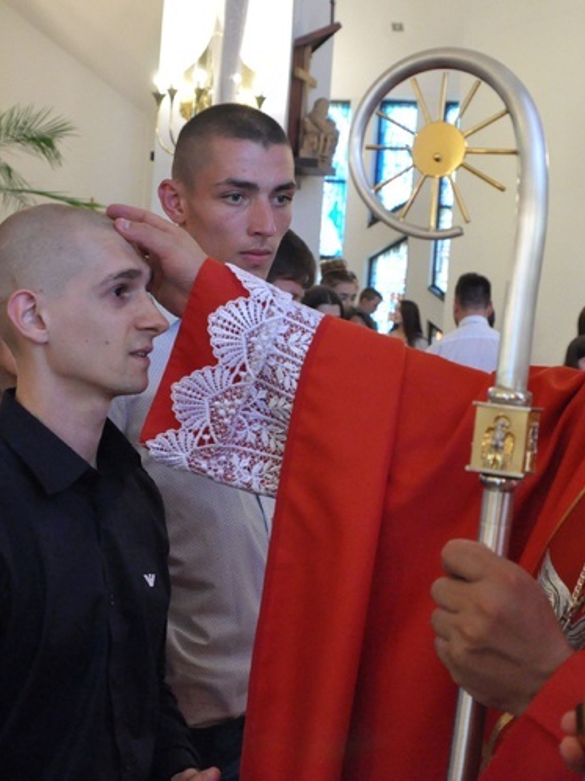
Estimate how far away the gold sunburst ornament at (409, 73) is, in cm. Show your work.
Opposite edges: (471, 50), (398, 233)
Real span ≈ 26.2 cm
Apparent span = √((471 - 398)² + (233 - 50)²) = 197 px
Focal length ≈ 1230 px
Distance from the camera = focal length × real span / apparent span = 1230 × 26.2 / 197 = 163.6 cm
